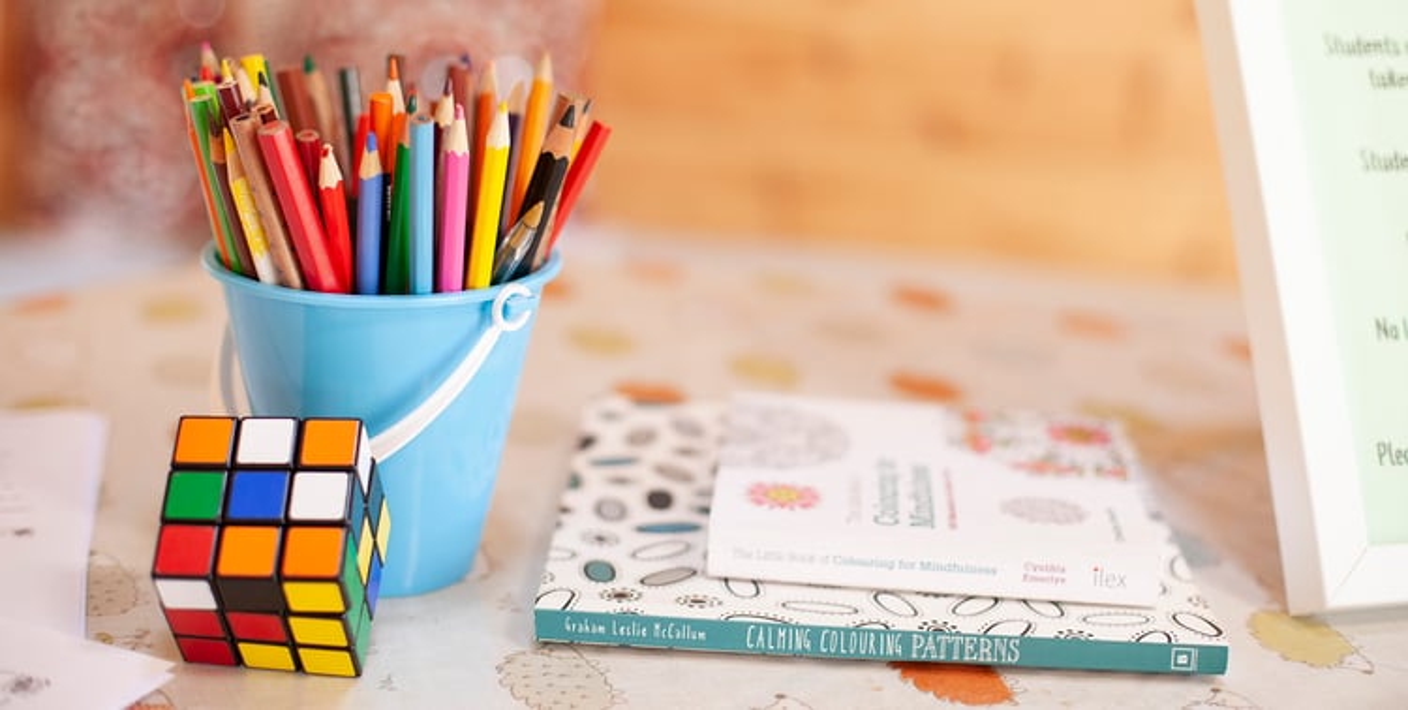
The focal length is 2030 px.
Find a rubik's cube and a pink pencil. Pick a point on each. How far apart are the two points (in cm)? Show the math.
Rubik's cube: at (273, 543), depth ≈ 64.2 cm
Pink pencil: at (455, 205), depth ≈ 67.2 cm
Difference in the image plane ≈ 12.1 cm
Depth difference = 67.2 − 64.2 = 3.0 cm
Total distance = √(difference in the image plane² + depth difference²) = √(12.1² + 3.0²) = 12.5 cm
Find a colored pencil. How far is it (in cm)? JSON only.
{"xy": [207, 171], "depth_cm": 68.3}
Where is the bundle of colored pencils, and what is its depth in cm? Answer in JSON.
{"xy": [400, 168], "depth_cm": 67.0}
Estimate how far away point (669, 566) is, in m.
0.731
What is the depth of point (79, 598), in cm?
70.4
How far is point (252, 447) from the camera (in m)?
0.662
